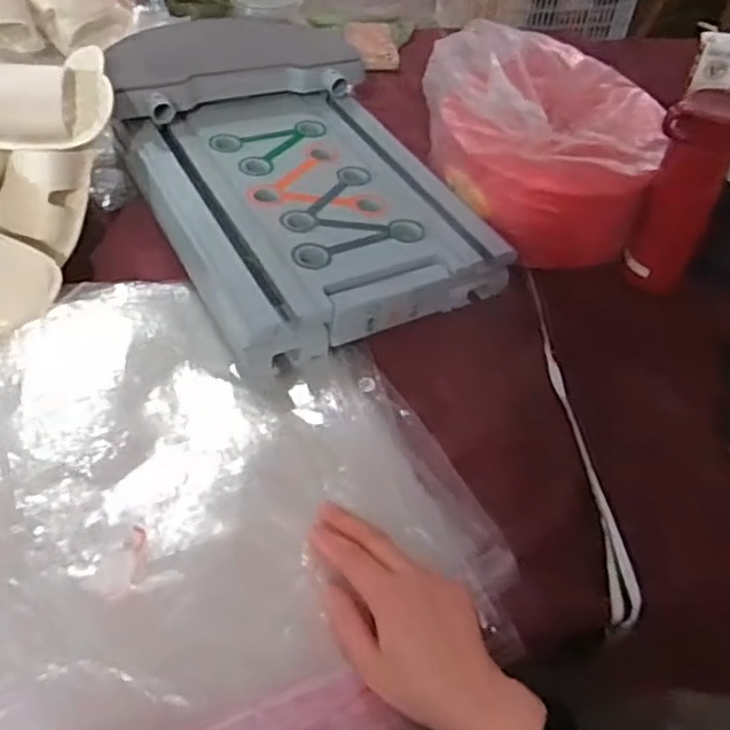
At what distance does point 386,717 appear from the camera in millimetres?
496

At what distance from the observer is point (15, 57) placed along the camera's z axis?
0.898m

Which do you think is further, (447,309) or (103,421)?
(447,309)

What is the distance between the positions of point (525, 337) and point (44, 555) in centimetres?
46.8

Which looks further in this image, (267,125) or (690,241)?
(267,125)

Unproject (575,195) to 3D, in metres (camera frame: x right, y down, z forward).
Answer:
(0.234, -0.189, 0.779)

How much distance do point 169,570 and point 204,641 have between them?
0.169 feet

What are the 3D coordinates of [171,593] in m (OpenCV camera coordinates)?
(-0.128, 0.148, 0.509)

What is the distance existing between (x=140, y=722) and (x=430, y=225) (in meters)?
0.512

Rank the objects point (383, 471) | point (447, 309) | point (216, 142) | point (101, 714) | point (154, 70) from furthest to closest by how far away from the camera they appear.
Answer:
point (154, 70)
point (216, 142)
point (447, 309)
point (383, 471)
point (101, 714)

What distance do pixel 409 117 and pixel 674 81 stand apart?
791mm

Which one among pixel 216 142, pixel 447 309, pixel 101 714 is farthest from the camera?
pixel 216 142

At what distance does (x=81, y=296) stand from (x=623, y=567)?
53.8 centimetres

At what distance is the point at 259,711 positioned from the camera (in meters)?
0.490

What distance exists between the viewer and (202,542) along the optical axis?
531 millimetres

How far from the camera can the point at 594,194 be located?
0.775 meters

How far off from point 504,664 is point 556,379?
0.265 m

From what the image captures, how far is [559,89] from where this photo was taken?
79.9cm

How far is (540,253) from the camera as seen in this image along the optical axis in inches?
33.18

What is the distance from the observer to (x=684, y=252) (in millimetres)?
806

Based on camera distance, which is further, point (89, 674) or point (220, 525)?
point (220, 525)

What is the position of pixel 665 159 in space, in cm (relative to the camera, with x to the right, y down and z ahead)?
(32.1, -22.0, 74.5)

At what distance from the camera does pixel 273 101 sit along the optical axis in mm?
908
